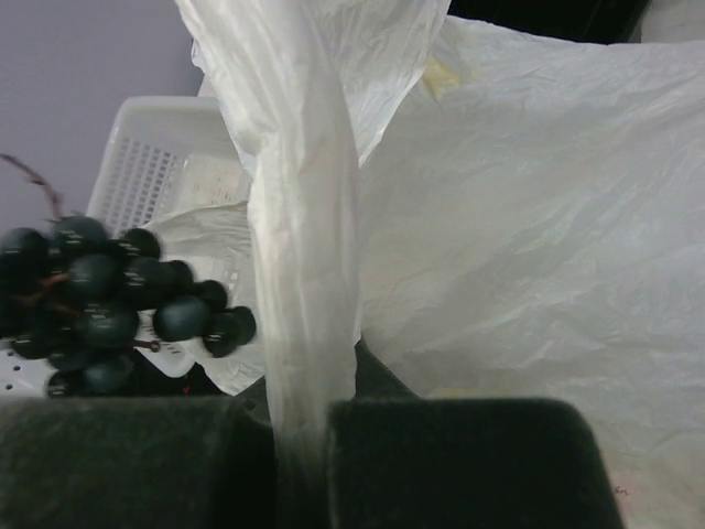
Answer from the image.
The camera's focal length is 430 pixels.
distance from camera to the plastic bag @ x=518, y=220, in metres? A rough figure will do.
In camera coordinates, the plastic bag @ x=518, y=220 has a depth of 0.29 metres.

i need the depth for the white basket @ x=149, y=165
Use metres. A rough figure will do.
The white basket @ x=149, y=165 sits 0.62 metres from the camera.

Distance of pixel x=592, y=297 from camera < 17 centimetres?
No

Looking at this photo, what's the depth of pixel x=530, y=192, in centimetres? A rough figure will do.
From the viewpoint of this photo, pixel x=530, y=192 is 29 centimetres away.

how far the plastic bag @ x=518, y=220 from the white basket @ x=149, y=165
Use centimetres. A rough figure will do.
The vector from the plastic bag @ x=518, y=220 to the white basket @ x=149, y=165 has a length of 54 centimetres.

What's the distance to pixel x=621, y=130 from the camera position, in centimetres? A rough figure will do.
The distance between the lens and pixel x=621, y=130 is 27 centimetres.

